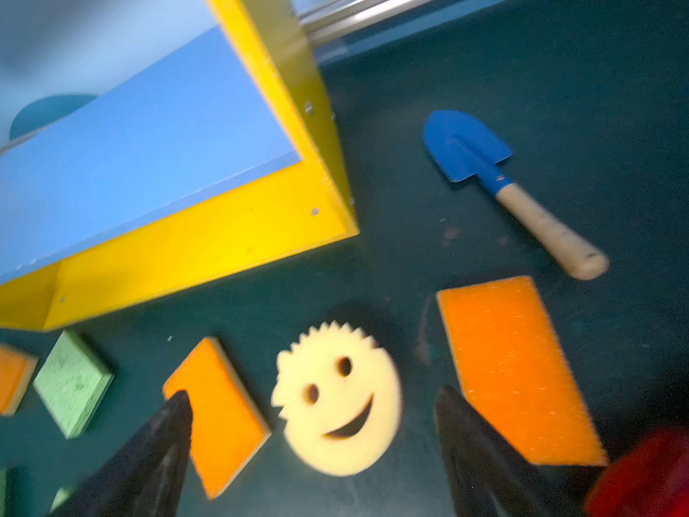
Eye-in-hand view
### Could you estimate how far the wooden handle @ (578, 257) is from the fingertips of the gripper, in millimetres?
The gap is 226 millimetres.

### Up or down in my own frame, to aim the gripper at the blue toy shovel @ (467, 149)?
It's up.

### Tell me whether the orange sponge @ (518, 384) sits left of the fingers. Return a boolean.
false

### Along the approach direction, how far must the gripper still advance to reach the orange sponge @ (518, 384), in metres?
0.074 metres in the pointing direction.

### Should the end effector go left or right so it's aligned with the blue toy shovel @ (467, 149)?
Right for the blue toy shovel @ (467, 149).

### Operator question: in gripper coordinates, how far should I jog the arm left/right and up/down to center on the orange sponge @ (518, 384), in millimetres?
Move the gripper 150 millimetres right and 91 millimetres down.

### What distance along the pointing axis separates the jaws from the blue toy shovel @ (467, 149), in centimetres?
Approx. 23.6 centimetres.

